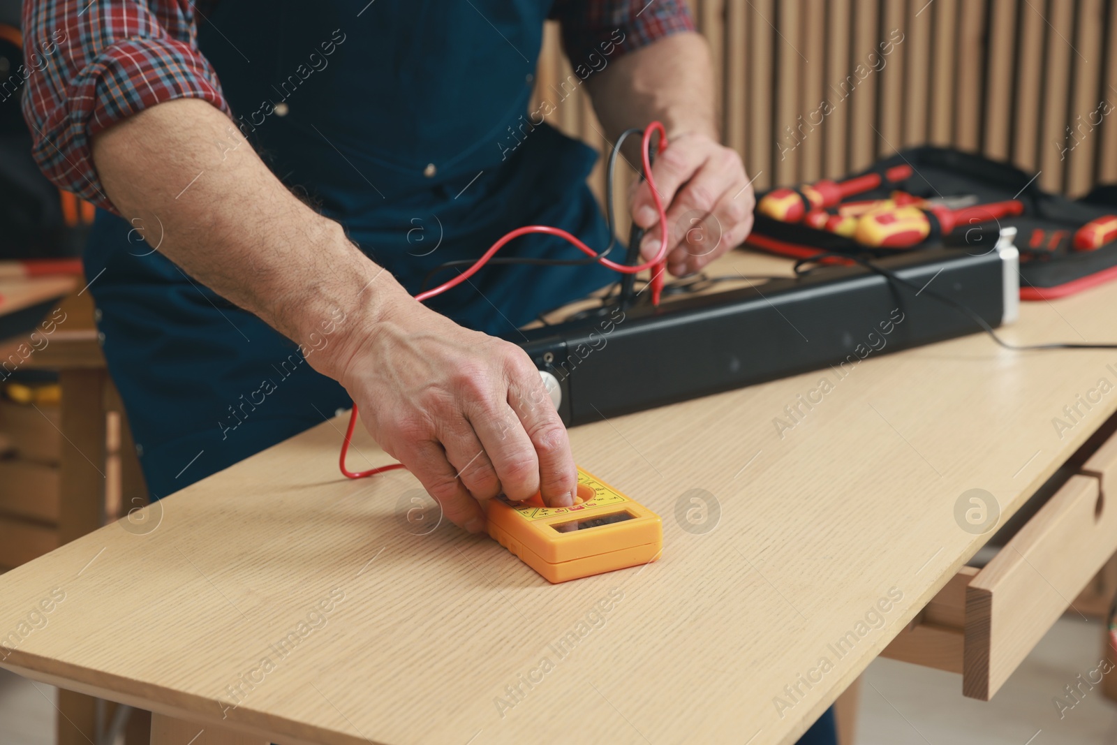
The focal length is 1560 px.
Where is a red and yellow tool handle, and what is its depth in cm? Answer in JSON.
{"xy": [824, 193], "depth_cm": 150.4}
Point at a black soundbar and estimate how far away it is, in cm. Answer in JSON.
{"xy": [768, 331], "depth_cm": 107.3}
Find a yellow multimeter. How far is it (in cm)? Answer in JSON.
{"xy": [577, 530], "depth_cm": 82.9}
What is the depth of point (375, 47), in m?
1.148
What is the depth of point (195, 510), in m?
0.907
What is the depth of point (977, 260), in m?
1.160
